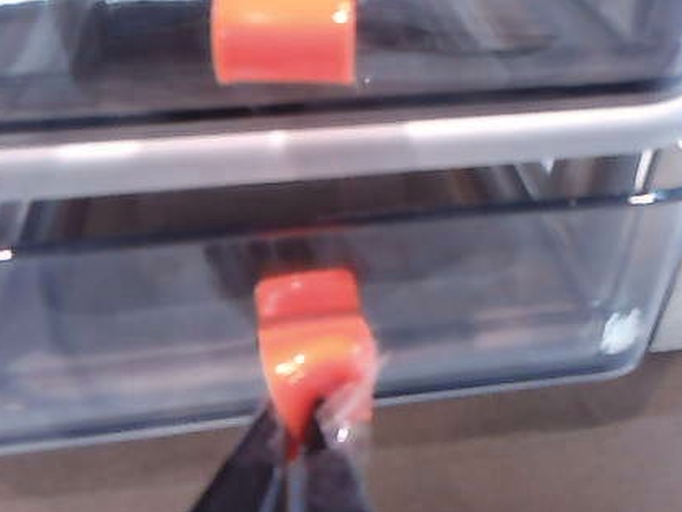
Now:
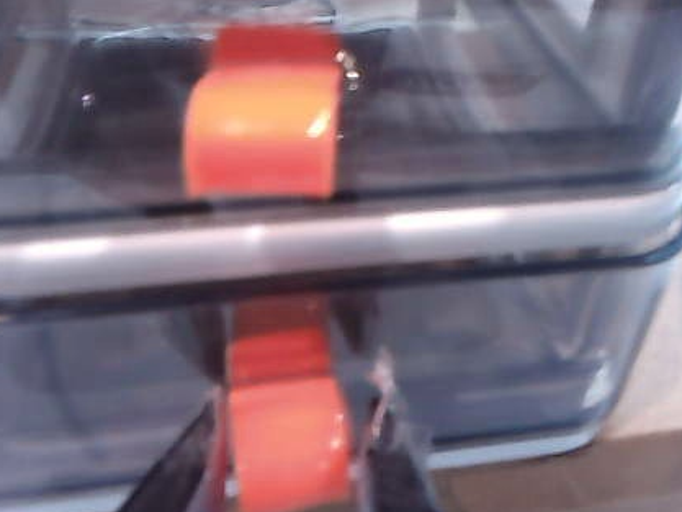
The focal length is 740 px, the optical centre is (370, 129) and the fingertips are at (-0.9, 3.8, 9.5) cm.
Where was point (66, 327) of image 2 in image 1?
[95, 259]
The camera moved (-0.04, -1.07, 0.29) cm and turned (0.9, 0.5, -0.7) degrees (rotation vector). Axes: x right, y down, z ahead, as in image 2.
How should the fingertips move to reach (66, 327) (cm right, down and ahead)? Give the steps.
Match in image 1: (95, 259)
Lens distortion: small
With the camera's turn undone = (95, 259) rotated by (-0.9, -0.5, 0.7) degrees = (85, 268)
Parallax in y = 268 − 327 = -59 px
Pixels from centre = 268 − 129 = 139 px
Depth = (focal length × move down − pixels from centre × move ahead) ÷ parallax = (740 × (-1.07) − 139 × 0.29) ÷ (-59) = (-791.8 − 40.31) ÷ (-59) = -832.11 ÷ (-59) = 14.1 cm
Right of the camera = (x − centre x) × depth ÷ focal length = (66 − 370) × 14.1 ÷ 740 = -5.8 cm
Down from the camera = (y − centre y) × depth ÷ focal length = (327 − 129) × 14.1 ÷ 740 = 3.8 cm
Offset = (right, down, depth) − fingertips = (-5.8, 3.8, 14.1) − (-0.9, 3.8, 9.5) = (-4.9, 0.0, 4.6) cm
If I closed now, would that point be between the fingertips? no
